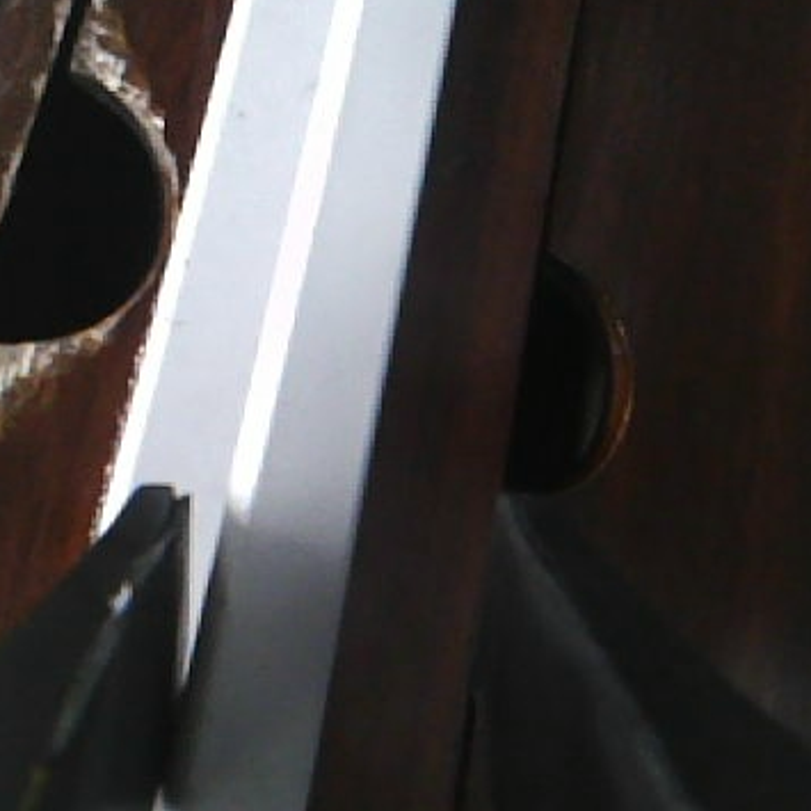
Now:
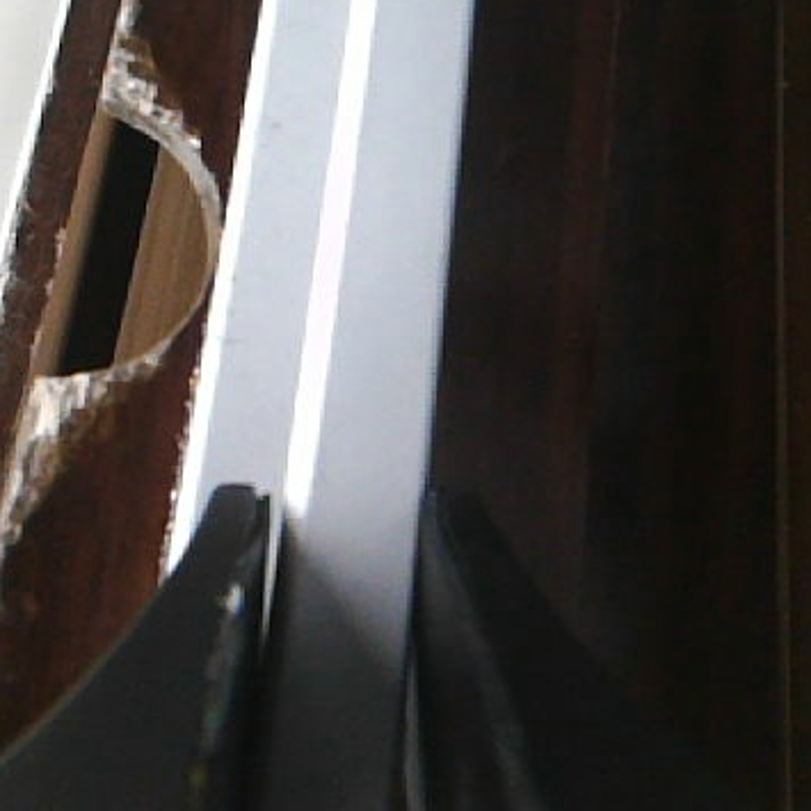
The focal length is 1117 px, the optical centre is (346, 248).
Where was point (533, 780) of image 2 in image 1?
on the gripper
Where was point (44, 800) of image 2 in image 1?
on the gripper
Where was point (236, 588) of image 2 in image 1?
on the gripper
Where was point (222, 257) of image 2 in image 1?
moved
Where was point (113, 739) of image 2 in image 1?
on the gripper
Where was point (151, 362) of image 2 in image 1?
moved
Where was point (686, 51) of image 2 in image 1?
out of view
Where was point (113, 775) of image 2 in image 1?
on the gripper
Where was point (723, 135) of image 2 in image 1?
out of view
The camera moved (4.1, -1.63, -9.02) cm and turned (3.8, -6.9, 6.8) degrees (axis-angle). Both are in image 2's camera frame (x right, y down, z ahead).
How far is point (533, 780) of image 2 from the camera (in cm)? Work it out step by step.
In image 1: it moves with the camera, so can't triangulate
Depth ≈ 6.4 cm
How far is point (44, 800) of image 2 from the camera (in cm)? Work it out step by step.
In image 1: it moves with the camera, so can't triangulate
Depth ≈ 6.1 cm
